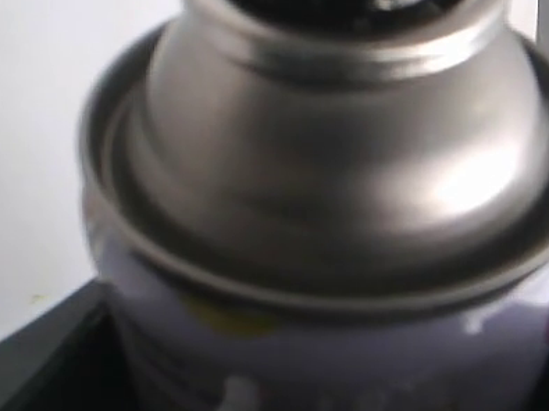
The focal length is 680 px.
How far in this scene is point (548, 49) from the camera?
30.28 inches

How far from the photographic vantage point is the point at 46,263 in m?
0.215

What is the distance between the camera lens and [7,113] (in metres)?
0.192

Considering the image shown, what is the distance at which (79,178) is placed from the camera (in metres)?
0.210

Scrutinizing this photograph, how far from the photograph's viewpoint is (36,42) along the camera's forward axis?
19.3 cm

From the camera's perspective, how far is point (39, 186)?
20.6 centimetres

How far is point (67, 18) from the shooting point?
0.649 feet

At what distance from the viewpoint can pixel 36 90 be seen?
0.197 m
